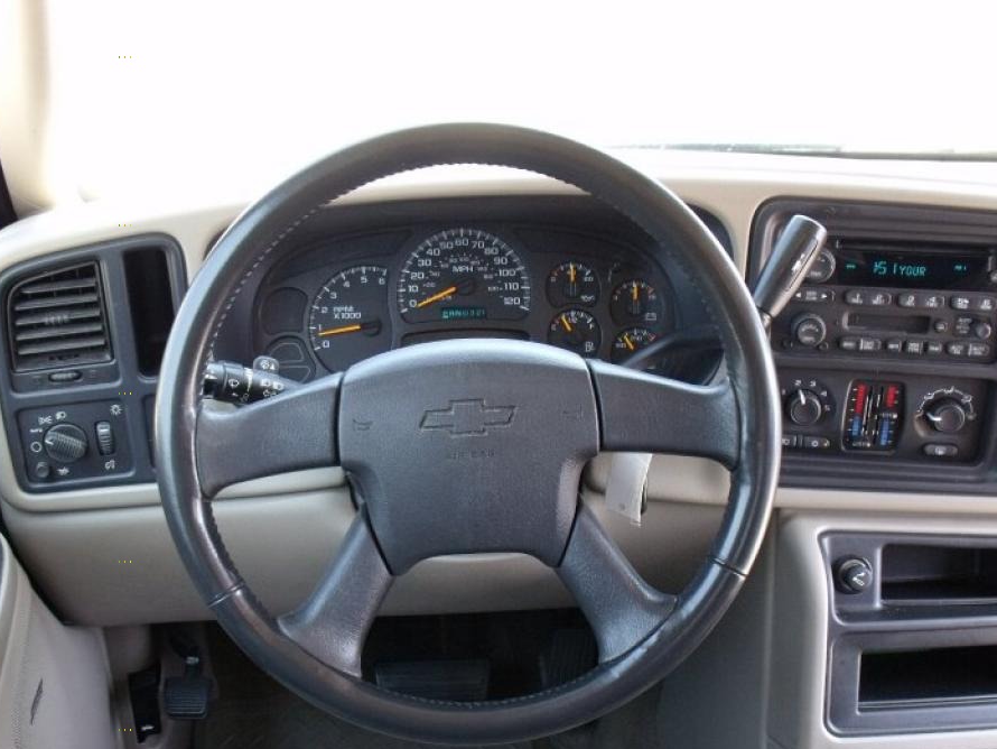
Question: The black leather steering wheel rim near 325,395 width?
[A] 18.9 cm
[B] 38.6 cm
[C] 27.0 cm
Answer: B

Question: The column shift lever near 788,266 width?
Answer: 2.9 cm.

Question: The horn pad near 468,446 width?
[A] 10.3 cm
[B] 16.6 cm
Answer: B

